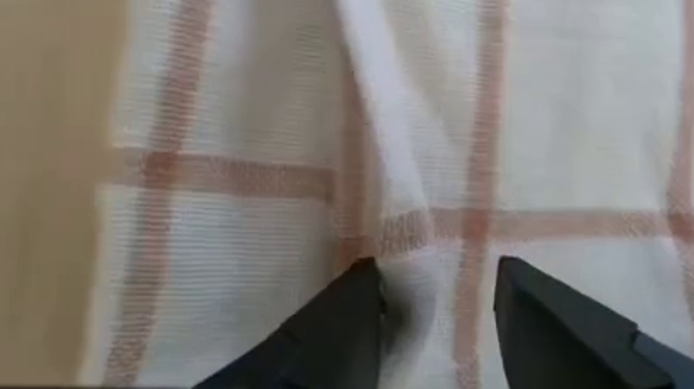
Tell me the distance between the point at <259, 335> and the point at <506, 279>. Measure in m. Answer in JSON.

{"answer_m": 0.053}

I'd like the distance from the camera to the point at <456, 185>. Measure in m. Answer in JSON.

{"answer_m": 0.122}

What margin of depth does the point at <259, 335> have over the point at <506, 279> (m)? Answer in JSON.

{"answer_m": 0.021}

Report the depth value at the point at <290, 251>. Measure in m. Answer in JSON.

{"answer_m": 0.117}

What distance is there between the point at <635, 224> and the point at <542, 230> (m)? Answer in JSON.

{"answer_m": 0.026}

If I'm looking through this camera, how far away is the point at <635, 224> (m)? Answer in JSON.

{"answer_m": 0.132}

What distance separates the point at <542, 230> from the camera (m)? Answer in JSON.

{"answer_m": 0.128}

